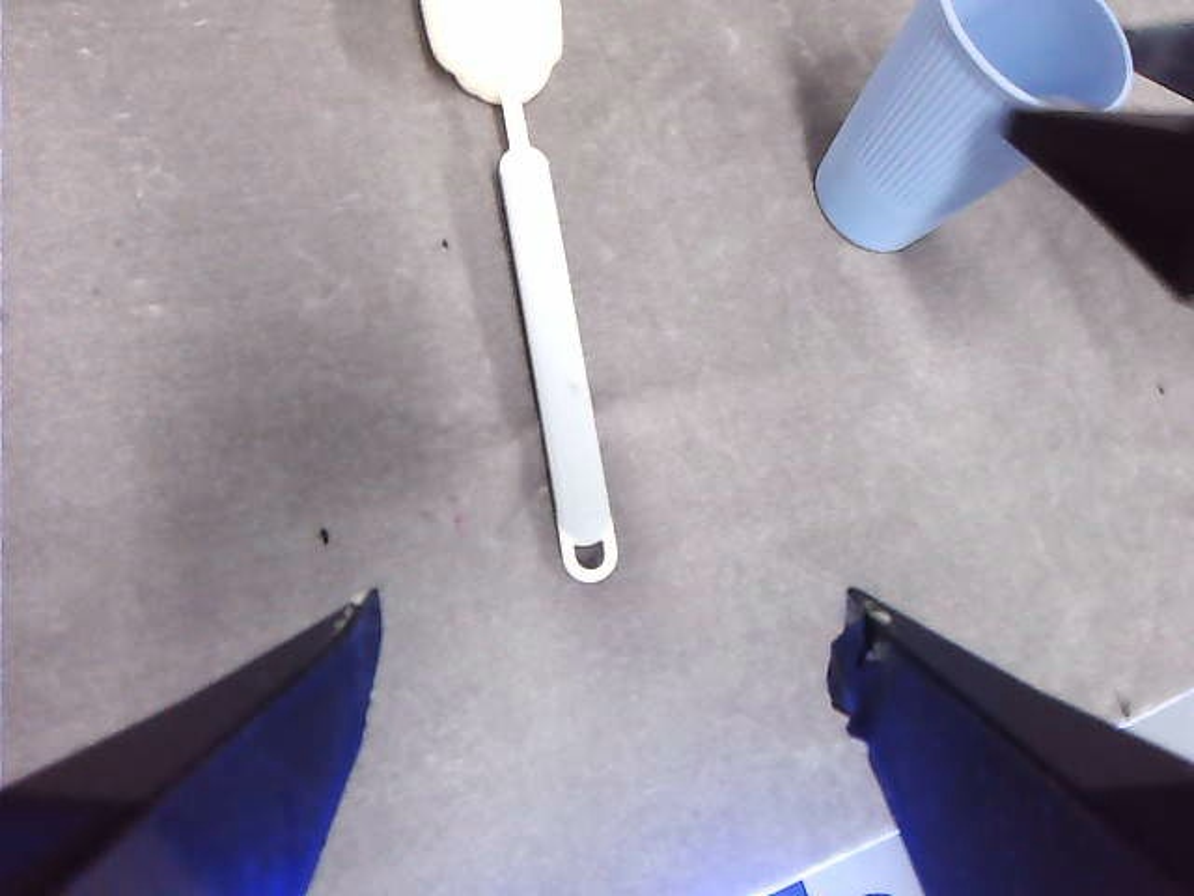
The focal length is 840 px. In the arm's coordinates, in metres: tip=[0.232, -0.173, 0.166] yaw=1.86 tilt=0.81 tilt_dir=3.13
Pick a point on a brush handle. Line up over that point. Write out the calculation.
Brush handle: at (558, 353)
Spot straight below the gripper: (469, 722)
Offset right in the image ≈ 0.022 m
Offset up in the image ≈ 0.127 m
Image right, in the arm's axes = (cos(yaw), sin(yaw)) = (cos(1.86), sin(1.86)) = (-0.285, 0.958)
Image up, in the arm's axes = (-sin(yaw), cos(yaw)) = (-0.958, -0.285)
Move = offset right · image right + offset up · image up = 0.022 · (-0.285, 0.958) + 0.127 · (-0.958, -0.285) = (-0.128, -0.015) m
Target = tip + move = (0.232, -0.173) + (-0.128, -0.015) = (0.104, -0.188) m
Distance to move = √((-0.128)² + (-0.015)²) = 0.129 m
Lined up already (within 0.02 m)? 0.129 ≥ 0.02, so no
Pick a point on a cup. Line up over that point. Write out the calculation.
Cup: at (952, 111)
Spot straight below the gripper: (469, 722)
Offset right in the image ≈ 0.149 m
Offset up in the image ≈ 0.205 m
Image right, in the arm's axes = (cos(yaw), sin(yaw)) = (cos(1.86), sin(1.86)) = (-0.285, 0.958)
Image up, in the arm's axes = (-sin(yaw), cos(yaw)) = (-0.958, -0.285)
Move = offset right · image right + offset up · image up = 0.149 · (-0.285, 0.958) + 0.205 · (-0.958, -0.285) = (-0.239, 0.084) m
Target = tip + move = (0.232, -0.173) + (-0.239, 0.084) = (-0.007, -0.089) m
Distance to move = √((-0.239)² + 0.084²) = 0.253 m
Lined up already (within 0.02 m)? 0.253 ≥ 0.02, so no
